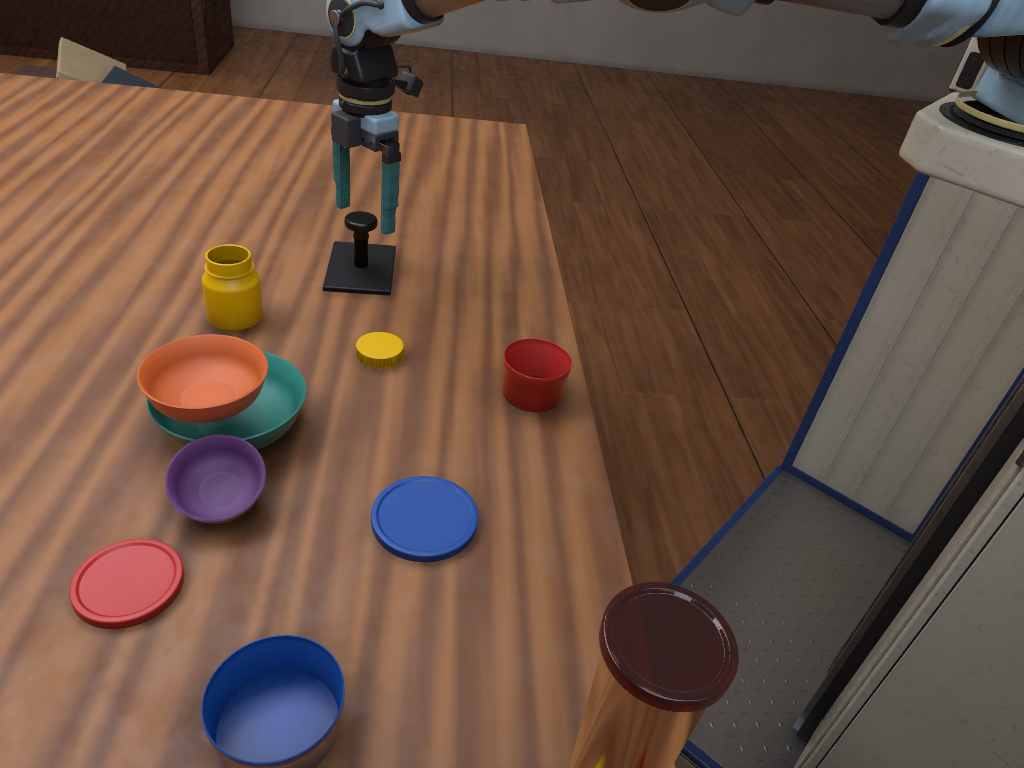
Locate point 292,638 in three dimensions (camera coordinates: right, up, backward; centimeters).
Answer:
(-16.2, -18.8, -55.8)

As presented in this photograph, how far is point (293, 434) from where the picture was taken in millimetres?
785

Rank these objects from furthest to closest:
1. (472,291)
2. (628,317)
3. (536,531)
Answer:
1. (628,317)
2. (472,291)
3. (536,531)

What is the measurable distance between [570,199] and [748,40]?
2602 mm

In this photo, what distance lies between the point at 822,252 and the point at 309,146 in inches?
94.21

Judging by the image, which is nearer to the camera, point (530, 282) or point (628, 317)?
point (530, 282)

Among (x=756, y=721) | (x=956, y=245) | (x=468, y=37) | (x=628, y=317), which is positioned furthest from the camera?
(x=468, y=37)

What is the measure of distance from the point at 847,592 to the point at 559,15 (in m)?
4.29

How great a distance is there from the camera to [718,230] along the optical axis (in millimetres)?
3164

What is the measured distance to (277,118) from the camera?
147.8cm

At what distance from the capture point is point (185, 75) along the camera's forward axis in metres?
3.88

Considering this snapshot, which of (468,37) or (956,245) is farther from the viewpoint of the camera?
(468,37)

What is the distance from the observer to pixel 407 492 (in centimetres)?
73.0

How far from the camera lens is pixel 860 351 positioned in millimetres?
1533

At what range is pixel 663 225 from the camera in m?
3.14

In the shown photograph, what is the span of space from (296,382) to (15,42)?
13.393ft

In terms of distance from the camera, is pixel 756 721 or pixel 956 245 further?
pixel 956 245

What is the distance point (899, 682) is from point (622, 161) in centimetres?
311.8

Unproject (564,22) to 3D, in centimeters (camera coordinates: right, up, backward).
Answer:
(33.4, 229.8, -480.9)

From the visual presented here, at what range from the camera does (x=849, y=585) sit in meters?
1.51

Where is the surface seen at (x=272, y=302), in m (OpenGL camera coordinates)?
(-0.308, 0.105, -0.972)

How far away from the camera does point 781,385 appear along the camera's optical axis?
232.2 cm

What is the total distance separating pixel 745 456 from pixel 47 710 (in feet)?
5.84
